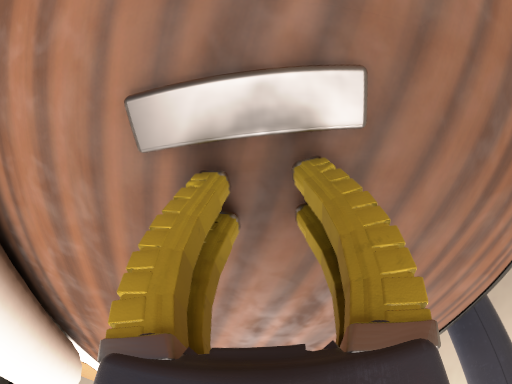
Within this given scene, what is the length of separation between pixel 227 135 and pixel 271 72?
0.128 ft

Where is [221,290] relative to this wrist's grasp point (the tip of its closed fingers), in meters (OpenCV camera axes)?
(-0.036, 0.085, 0.062)

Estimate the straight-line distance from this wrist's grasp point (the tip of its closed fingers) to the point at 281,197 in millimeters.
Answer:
13

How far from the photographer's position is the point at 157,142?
0.409ft

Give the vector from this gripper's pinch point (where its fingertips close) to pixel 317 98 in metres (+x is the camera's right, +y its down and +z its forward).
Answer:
(0.025, -0.051, -0.035)

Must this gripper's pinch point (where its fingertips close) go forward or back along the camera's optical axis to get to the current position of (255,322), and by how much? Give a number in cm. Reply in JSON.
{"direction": "forward", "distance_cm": 9.6}

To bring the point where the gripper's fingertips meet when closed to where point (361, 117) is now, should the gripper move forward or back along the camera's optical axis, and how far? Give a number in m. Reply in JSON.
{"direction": "back", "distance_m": 0.031}

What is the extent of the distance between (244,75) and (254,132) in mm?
30

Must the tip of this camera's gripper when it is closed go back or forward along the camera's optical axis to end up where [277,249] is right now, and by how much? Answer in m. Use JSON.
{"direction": "forward", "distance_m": 0.031}

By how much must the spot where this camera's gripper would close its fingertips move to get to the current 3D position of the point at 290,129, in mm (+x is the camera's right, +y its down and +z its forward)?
(13, -37, -26)

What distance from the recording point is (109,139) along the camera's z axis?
0.430 ft

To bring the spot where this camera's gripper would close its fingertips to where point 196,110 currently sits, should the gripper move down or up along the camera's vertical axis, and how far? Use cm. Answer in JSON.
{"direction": "up", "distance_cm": 4.6}

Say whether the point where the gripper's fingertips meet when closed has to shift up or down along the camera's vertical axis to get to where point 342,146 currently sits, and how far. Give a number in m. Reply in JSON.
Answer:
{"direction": "up", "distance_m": 0.031}

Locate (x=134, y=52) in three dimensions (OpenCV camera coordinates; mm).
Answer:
(-65, -74, 104)

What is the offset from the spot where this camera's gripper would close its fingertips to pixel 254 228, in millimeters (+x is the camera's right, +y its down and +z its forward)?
(-6, 20, 20)

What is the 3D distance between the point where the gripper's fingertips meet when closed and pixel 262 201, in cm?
0.8

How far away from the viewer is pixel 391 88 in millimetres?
113

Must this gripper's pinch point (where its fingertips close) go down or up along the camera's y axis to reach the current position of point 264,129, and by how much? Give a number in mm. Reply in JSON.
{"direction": "up", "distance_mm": 36}

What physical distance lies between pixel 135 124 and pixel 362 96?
0.395ft

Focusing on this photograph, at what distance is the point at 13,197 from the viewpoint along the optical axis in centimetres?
15.8
